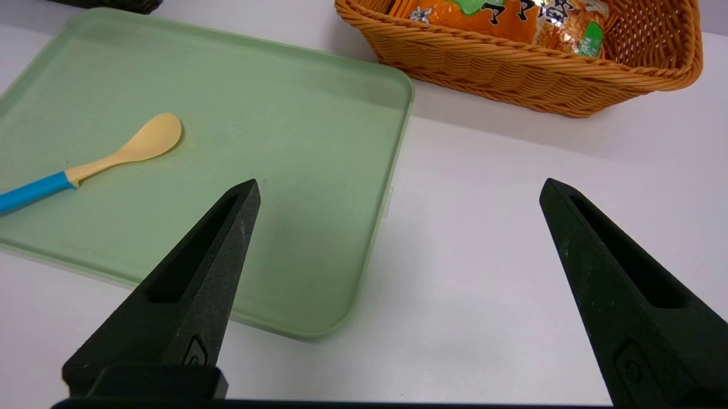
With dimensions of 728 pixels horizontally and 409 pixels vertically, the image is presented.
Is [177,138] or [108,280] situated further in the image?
[177,138]

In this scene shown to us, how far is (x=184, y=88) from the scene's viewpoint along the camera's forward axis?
37.3cm

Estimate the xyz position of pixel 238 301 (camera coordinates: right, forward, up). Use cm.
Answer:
(-9.9, 28.5, -7.3)

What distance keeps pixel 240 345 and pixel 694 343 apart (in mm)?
270

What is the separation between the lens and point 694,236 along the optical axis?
0.313m

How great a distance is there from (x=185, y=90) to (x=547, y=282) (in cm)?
38.2

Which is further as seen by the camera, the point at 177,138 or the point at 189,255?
the point at 177,138

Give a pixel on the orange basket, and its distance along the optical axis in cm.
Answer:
[511, 74], 32.3 cm

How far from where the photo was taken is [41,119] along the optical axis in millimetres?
354

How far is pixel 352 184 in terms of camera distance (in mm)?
330

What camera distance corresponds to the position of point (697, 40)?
0.974 feet

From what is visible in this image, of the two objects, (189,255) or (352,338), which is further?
(352,338)

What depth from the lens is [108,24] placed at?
1.336 feet

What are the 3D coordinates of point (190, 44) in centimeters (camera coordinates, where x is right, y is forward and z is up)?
(-19.2, 39.9, 17.8)

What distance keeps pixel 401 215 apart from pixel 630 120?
25.6cm

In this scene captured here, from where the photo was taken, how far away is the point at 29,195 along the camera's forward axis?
302 millimetres

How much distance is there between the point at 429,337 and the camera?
277mm
